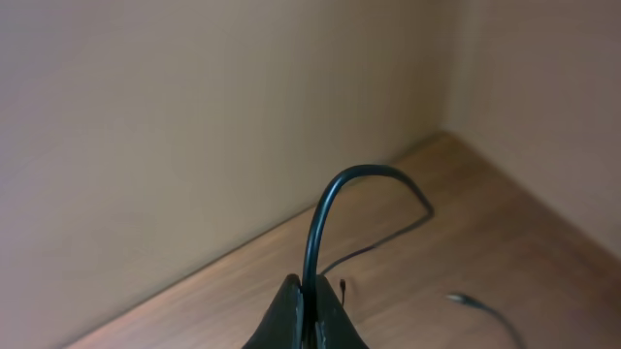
Depth-wise, pixel 69,330 or pixel 73,19: which comes first? Reply in plain English. Pixel 73,19 is the nearer one.
Under 40 cm from the camera, pixel 542,198? No.
Along the viewing direction, how far away is pixel 563,226? Roughly is fine. Reply in plain English. It's 54 cm away.
